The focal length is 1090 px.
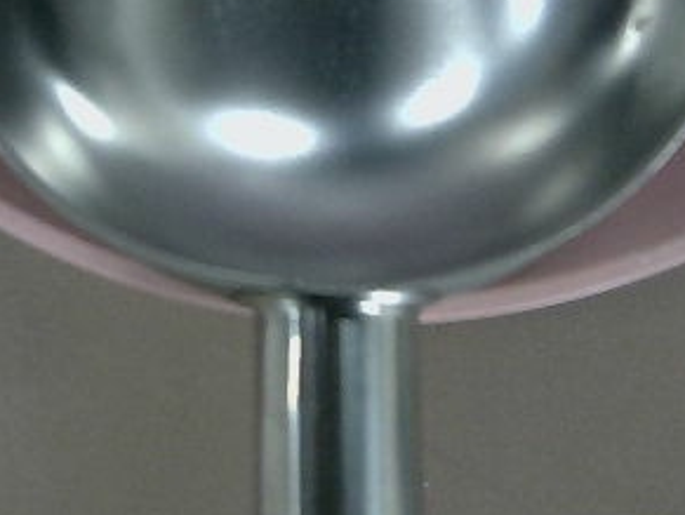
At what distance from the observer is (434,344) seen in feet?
0.828

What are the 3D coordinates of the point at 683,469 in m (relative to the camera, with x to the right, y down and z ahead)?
(0.077, 0.047, 0.264)

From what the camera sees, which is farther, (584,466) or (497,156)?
(584,466)

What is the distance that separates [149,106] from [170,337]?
0.128m

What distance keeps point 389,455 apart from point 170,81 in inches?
1.95

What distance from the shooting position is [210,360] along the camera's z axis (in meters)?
0.251

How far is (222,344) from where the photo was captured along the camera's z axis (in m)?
0.250

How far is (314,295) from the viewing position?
124 mm

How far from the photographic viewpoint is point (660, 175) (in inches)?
6.35

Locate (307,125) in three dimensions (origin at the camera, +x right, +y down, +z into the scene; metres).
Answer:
(-0.004, -0.016, 0.128)

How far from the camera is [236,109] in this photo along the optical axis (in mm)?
128

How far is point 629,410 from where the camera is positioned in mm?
259

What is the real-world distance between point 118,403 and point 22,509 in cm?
3.6

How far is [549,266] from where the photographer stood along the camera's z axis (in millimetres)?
148

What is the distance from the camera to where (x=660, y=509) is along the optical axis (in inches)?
10.48

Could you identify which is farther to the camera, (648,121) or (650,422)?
(650,422)

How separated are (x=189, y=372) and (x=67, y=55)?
5.29 inches

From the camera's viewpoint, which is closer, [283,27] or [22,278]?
[283,27]

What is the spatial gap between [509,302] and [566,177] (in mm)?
20

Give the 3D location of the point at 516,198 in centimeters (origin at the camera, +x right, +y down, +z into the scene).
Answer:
(2.0, -0.7, 13.2)

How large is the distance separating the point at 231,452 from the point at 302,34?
14.8 cm
